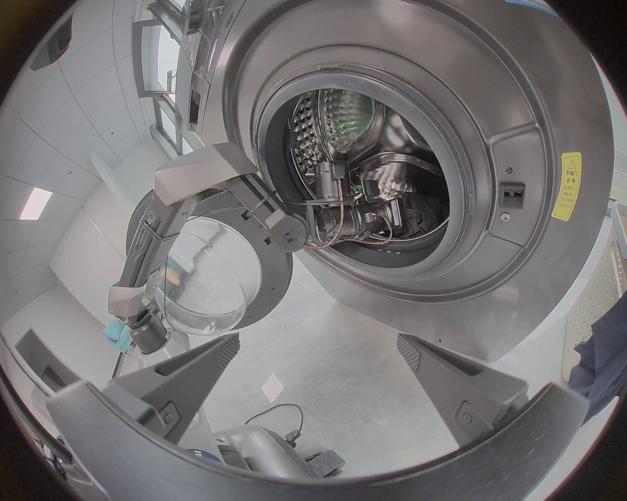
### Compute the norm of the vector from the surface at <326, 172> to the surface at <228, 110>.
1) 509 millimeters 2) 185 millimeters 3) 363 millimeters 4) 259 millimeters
2

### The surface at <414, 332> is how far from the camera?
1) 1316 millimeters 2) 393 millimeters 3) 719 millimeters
2

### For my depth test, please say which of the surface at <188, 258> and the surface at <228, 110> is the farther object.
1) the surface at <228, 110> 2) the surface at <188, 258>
2

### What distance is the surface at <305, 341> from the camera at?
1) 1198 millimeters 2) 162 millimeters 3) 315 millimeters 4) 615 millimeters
4

